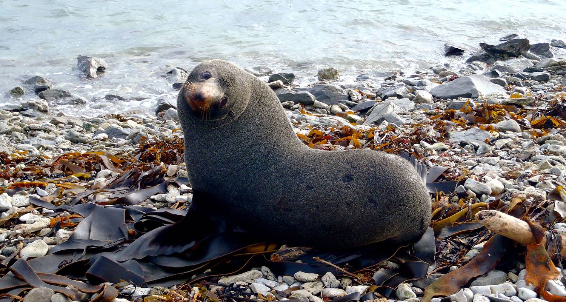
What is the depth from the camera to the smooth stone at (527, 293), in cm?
265.2
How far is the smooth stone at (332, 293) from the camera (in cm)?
302.9
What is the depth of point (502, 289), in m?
2.736
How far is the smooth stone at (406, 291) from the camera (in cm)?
297.1
